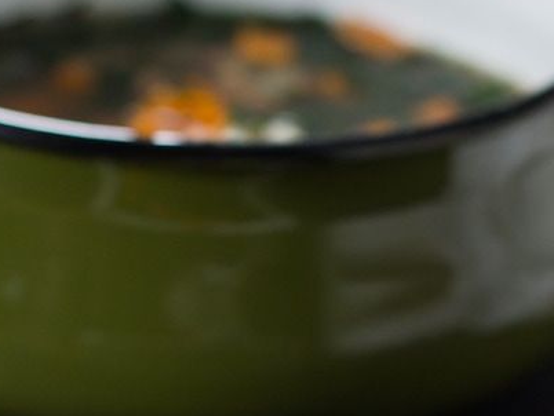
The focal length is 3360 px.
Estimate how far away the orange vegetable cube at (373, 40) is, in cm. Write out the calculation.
Opposite edges: (335, 21), (405, 57)
Real span: about 2.3 cm
Span in the image = sqrt((405 - 335)^2 + (57 - 21)^2) = 79 px
Distance from the camera = focal length * real span / span in the image = 3360 * 2.3 / 79 = 97.8 cm
